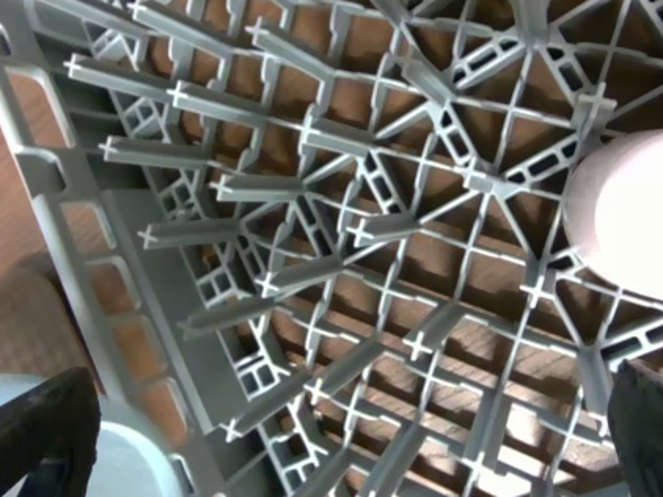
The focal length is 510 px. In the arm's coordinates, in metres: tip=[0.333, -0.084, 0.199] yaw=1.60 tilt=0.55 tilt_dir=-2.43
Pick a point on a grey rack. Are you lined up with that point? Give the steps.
Grey rack: pixel (68, 5)
Going straight down, the gripper lands at: (491, 282)
Gap right in the picture ≈ -0.276 m
Gap up in the picture ≈ 0.177 m
Picture right, in the arm's axes = (cos(yaw), sin(yaw)) = (cos(1.60), sin(1.60)) = (-0.029, 1.000)
Picture up, in the arm's axes = (-sin(yaw), cos(yaw)) = (-1.000, -0.029)
Move = gap right * picture right + gap up * picture up = -0.276 * (-0.029, 1.000) + 0.177 * (-1.000, -0.029) = (-0.169, -0.281) m
Target = tip + move = (0.333, -0.084) + (-0.169, -0.281) = (0.164, -0.365) m
Length of the move = sqrt((-0.169)^2 + (-0.281)^2) = 0.328 m
Lined up (within 0.02 m)? 0.328 >= 0.02, so no
